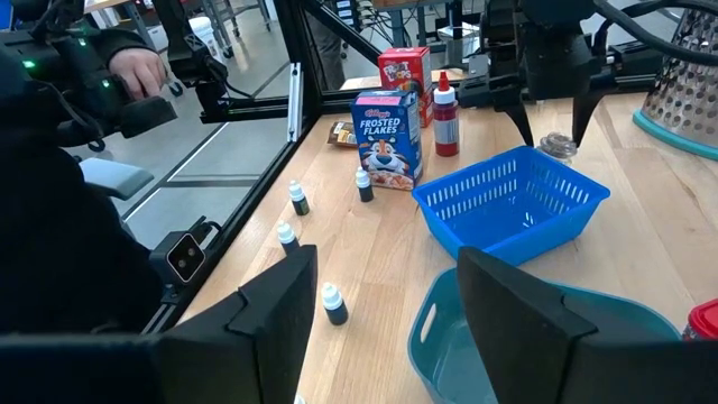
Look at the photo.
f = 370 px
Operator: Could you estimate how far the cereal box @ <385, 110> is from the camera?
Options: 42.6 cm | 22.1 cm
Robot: 42.6 cm
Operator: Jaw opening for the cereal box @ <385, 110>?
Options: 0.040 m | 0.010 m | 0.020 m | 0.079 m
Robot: 0.079 m
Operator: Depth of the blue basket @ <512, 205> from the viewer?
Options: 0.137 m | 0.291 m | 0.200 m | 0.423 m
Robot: 0.423 m
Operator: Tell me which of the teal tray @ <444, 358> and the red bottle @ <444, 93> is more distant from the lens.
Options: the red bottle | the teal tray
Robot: the red bottle
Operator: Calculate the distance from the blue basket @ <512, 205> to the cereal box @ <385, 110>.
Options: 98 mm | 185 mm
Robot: 185 mm
